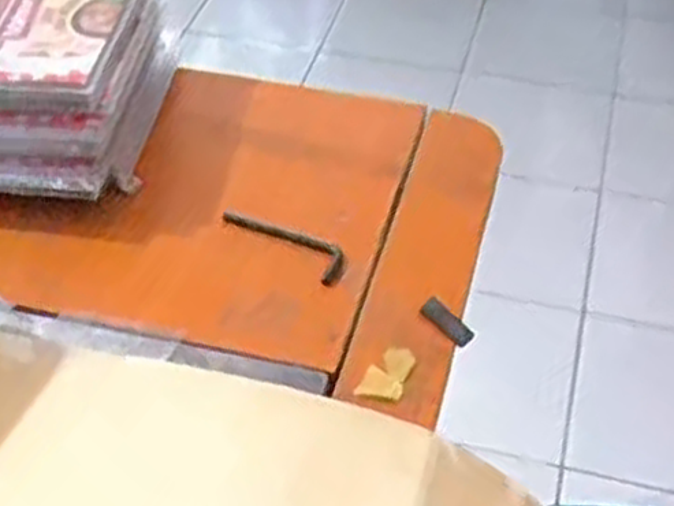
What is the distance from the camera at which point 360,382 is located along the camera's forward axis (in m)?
0.48

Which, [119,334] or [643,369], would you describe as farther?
[643,369]

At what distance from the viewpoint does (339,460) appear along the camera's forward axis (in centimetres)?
45.3

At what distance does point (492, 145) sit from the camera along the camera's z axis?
61.2 cm

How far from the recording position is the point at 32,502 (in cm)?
42.4

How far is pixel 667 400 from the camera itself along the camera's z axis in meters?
1.58

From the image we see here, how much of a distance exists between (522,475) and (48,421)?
43.62 inches

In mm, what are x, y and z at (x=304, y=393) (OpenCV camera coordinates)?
(-15, 65, 471)

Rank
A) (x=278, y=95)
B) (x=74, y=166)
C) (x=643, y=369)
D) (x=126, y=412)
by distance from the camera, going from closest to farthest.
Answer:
1. (x=126, y=412)
2. (x=74, y=166)
3. (x=278, y=95)
4. (x=643, y=369)

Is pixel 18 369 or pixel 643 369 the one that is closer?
pixel 18 369

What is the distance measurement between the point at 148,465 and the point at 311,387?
0.276ft

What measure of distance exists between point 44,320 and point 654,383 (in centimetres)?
126.2

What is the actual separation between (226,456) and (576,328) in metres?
1.23

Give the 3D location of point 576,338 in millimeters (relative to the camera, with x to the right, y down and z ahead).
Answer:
(378, 135, 1619)

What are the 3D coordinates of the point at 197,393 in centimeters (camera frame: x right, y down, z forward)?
(-6.5, 6.5, 46.7)

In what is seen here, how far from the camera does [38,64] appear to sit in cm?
54.4

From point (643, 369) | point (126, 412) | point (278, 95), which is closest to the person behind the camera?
point (126, 412)

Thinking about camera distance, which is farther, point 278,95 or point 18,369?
point 278,95

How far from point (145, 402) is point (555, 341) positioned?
49.11 inches

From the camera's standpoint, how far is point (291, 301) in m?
0.52

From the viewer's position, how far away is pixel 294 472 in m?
0.45

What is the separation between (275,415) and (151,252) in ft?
0.42

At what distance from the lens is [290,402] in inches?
18.43
